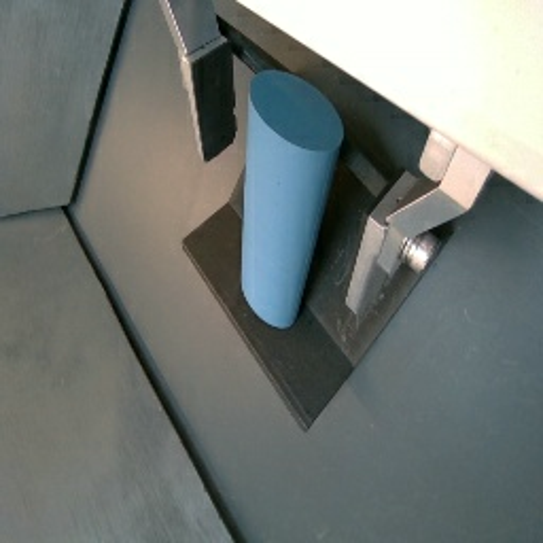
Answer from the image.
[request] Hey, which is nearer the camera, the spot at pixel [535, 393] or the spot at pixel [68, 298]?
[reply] Closer: the spot at pixel [535, 393]
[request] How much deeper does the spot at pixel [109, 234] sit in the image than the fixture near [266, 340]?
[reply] It's 130 mm farther away.
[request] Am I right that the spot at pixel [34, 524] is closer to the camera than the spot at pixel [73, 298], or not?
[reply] yes
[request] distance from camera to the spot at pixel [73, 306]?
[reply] Looks like 322 mm.
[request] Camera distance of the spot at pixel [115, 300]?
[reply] Roughly 329 mm.
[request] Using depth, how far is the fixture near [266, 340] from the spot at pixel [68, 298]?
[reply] About 234 mm, straight-line.
